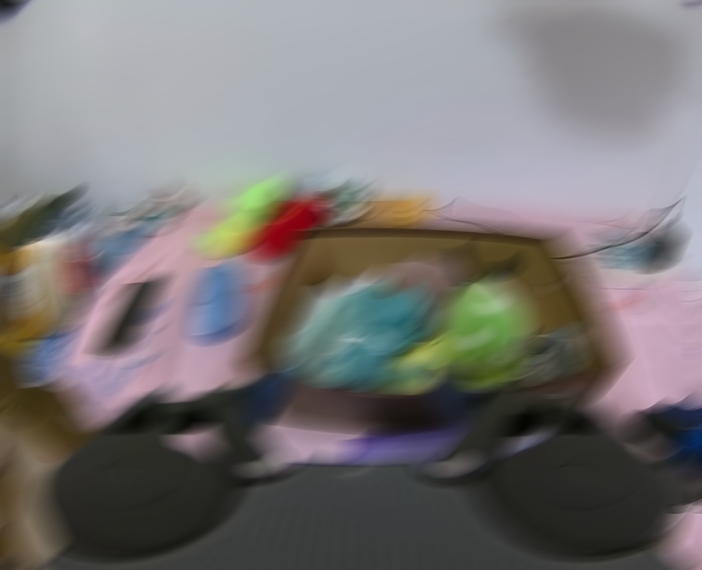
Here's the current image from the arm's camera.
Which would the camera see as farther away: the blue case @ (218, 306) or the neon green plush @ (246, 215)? The neon green plush
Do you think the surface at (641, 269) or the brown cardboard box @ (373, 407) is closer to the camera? The brown cardboard box @ (373, 407)
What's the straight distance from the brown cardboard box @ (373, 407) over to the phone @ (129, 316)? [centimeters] 46.6 centimeters
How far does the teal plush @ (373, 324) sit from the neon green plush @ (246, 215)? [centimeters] 36.2 centimeters
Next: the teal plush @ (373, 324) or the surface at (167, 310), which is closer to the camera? The teal plush @ (373, 324)
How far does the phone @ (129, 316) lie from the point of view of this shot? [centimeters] 45.9 centimeters
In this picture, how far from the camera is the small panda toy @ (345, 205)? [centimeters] 57.0 centimeters
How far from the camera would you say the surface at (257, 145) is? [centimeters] 59.5 centimeters
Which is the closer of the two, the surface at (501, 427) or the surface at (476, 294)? The surface at (501, 427)
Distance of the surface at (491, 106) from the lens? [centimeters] 48.9 centimeters
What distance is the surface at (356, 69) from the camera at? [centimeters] 47.8 centimeters
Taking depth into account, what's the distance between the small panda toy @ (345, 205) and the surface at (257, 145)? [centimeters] 23.5 centimeters
